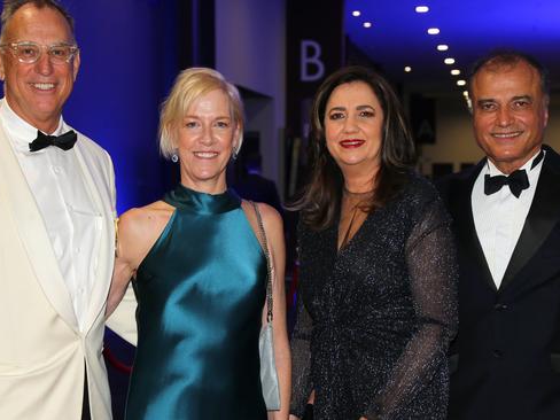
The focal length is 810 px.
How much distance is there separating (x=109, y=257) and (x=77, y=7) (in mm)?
4871

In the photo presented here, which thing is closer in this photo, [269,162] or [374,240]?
[374,240]

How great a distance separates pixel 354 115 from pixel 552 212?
2.22 feet

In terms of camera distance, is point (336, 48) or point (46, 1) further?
point (336, 48)

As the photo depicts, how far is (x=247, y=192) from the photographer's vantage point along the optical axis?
805cm

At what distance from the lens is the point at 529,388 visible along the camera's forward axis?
2.45 metres

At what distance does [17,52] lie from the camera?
244 centimetres

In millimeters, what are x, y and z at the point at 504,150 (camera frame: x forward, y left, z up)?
(2552, -713, 188)

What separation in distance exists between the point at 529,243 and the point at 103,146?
5387 mm

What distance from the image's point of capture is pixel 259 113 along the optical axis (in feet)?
36.9

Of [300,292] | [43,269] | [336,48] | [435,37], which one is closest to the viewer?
[43,269]

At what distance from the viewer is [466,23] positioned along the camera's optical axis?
14.0 metres

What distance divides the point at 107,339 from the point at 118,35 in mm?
2780

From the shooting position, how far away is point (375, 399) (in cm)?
236

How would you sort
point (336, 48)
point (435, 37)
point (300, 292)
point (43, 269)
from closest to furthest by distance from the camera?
point (43, 269), point (300, 292), point (336, 48), point (435, 37)

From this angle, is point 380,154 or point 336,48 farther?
point 336,48

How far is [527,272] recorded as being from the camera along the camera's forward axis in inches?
95.2

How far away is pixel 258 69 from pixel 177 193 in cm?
829

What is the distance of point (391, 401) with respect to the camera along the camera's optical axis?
7.56 ft

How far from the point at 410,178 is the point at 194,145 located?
0.67 metres

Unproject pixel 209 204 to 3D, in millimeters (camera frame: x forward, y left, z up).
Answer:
(2533, 220, 16)

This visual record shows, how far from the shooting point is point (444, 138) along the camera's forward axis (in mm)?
29317

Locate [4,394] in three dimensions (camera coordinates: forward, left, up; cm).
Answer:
(218, 74, -49)
